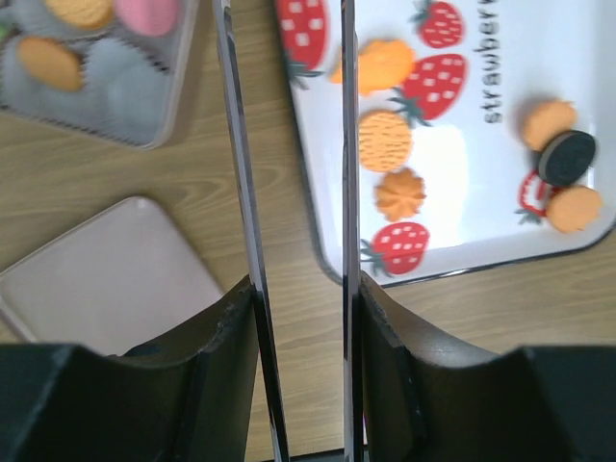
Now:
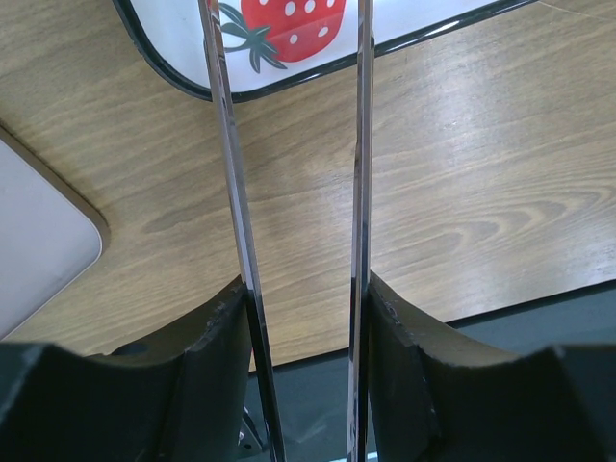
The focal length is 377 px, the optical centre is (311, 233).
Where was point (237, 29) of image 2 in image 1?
[367, 251]
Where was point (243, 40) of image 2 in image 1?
[369, 257]
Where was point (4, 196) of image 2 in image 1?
hidden
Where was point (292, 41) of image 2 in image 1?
[395, 262]
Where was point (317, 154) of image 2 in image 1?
hidden
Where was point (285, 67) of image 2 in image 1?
[391, 276]
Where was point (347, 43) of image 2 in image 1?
[425, 269]
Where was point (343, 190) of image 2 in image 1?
hidden
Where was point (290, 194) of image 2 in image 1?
hidden
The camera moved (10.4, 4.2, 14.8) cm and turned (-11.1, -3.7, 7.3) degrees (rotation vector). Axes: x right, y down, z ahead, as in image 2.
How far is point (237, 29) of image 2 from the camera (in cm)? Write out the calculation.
Match in image 1: (367, 251)
Lens distortion: small
Corrected for the turn = (367, 251) rotated by (11.1, 3.7, -7.3) degrees = (390, 168)
Parallax in x = 390 - 237 = 153 px
Pixels from centre = 390 - 311 = 79 px
Depth = (focal length * move right - pixels from centre * move ahead) / parallax = (377 * 10.4 - 79 * 14.8) / 153 = (3920.8 - 1169.2) / 153 = 2751.6 / 153 = 18.0 cm
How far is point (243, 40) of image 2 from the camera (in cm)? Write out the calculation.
Match in image 1: (369, 257)
Lens distortion: small
Corrected for the turn = (369, 257) rotated by (11.1, 3.7, -7.3) degrees = (393, 174)
Parallax in x = 393 - 243 = 150 px
Pixels from centre = 393 - 311 = 82 px
Depth = (focal length * move right - pixels from centre * move ahead) / parallax = (377 * 10.4 - 82 * 14.8) / 150 = (3920.8 - 1213.6) / 150 = 2707.2 / 150 = 18.0 cm
